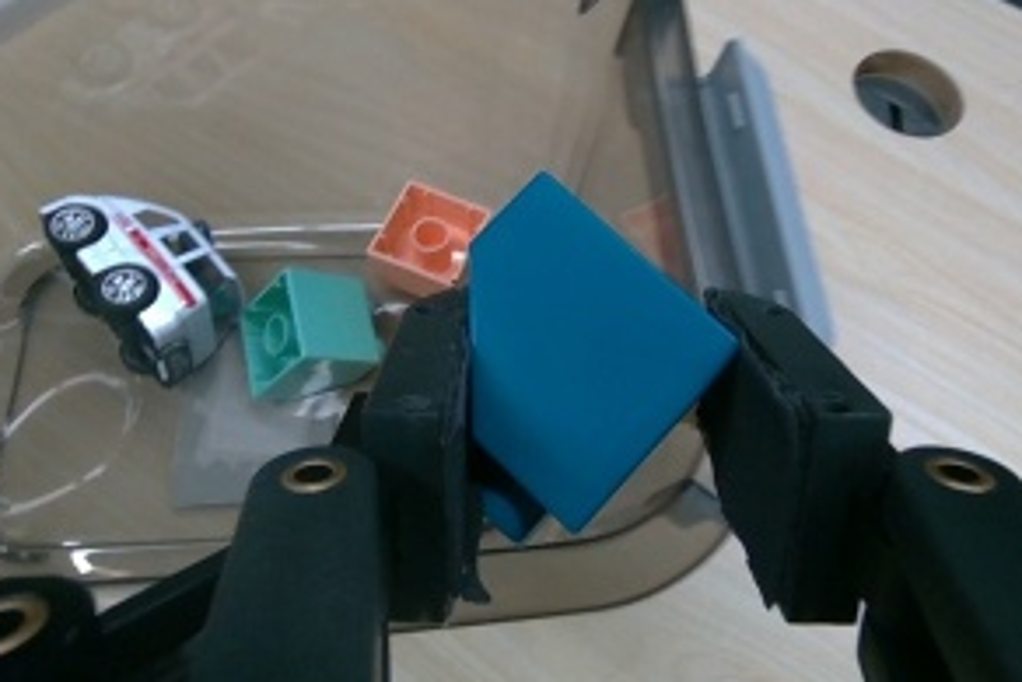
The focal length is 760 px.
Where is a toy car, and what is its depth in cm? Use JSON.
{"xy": [155, 278], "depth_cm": 22.3}
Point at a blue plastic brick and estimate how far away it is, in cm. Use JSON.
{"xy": [603, 351], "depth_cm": 8.9}
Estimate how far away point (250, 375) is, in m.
0.25
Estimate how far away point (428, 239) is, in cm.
26.3
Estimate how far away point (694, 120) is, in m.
0.16
